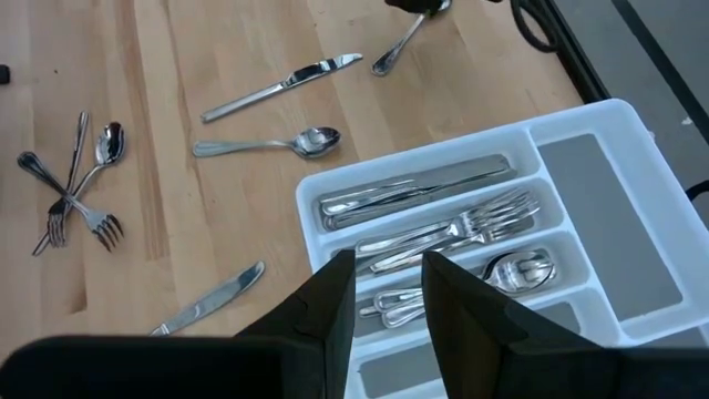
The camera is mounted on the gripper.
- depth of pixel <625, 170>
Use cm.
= 41.5
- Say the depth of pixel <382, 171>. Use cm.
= 39.7
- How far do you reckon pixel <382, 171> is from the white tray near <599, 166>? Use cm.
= 26.4
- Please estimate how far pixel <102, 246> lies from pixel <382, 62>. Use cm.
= 40.2
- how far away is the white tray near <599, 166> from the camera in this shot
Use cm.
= 42.6
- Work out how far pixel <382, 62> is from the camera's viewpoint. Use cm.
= 47.3
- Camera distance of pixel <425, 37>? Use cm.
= 48.7
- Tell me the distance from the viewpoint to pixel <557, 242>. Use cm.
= 37.7
